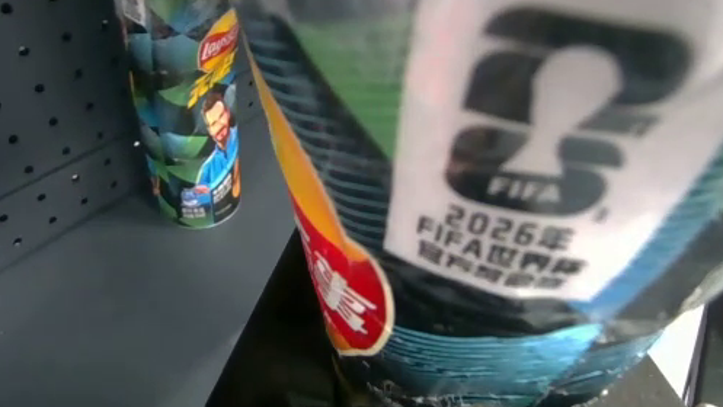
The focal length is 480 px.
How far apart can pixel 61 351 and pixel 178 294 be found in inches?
2.89

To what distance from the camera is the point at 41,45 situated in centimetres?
26.8

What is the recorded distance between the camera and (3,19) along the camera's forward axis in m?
0.246

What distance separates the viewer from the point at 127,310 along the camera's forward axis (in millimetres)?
324

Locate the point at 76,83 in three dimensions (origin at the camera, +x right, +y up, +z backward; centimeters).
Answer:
(-17.1, 7.2, -29.7)

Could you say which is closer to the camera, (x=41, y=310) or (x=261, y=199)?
(x=41, y=310)

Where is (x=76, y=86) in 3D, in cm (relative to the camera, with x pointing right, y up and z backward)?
(-17.2, 7.1, -29.8)

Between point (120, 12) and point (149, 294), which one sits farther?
point (149, 294)

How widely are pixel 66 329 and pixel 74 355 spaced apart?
20 millimetres

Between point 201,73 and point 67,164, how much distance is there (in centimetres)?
12.4

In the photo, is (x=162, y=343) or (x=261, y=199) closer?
(x=162, y=343)

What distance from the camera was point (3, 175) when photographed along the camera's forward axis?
0.946 feet

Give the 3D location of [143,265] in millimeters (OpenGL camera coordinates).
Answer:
(-155, -44, -349)

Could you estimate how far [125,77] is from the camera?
0.325 meters

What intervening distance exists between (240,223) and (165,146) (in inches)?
4.22

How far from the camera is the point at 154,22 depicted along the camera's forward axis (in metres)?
0.242

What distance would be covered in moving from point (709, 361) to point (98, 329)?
0.544 metres

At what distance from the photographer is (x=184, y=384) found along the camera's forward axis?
298 mm

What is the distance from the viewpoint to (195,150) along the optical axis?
30.9 cm

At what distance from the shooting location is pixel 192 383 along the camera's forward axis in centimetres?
29.9

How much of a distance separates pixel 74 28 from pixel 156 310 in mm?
179
